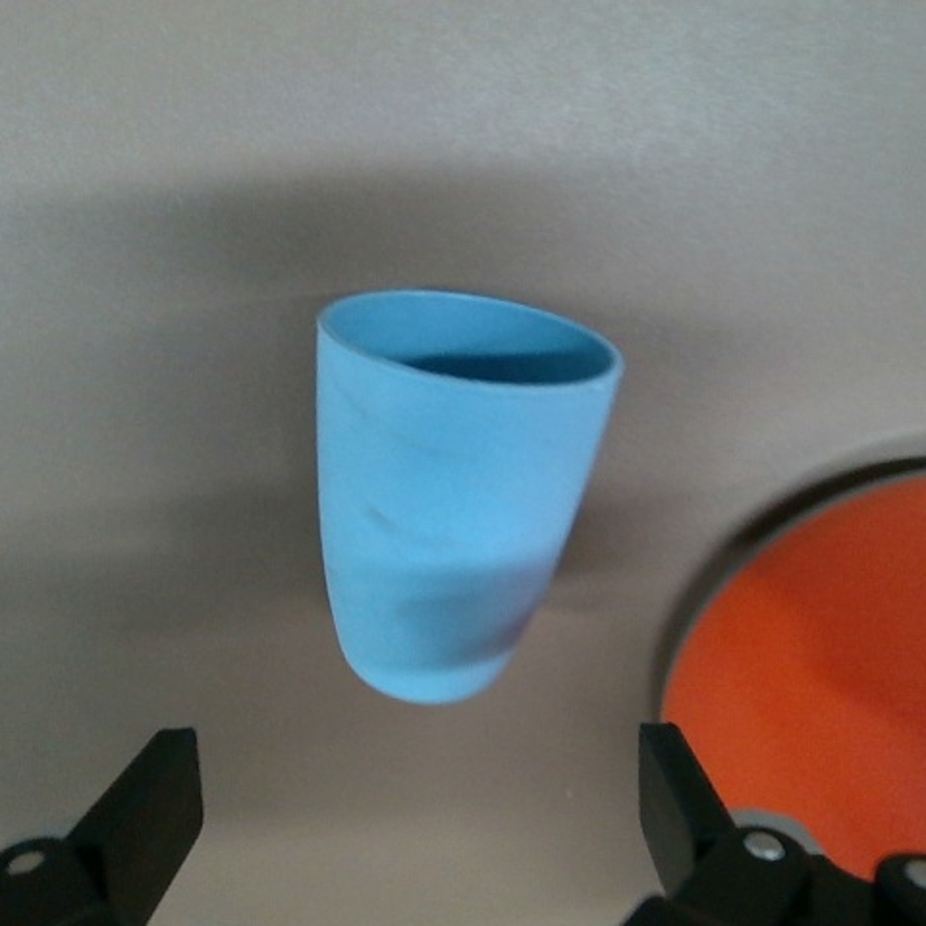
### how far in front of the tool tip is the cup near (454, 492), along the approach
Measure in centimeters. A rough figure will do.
2 centimeters

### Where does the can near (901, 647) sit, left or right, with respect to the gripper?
right

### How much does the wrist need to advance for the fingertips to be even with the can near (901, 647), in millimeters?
13 millimeters

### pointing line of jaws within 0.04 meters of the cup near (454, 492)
no

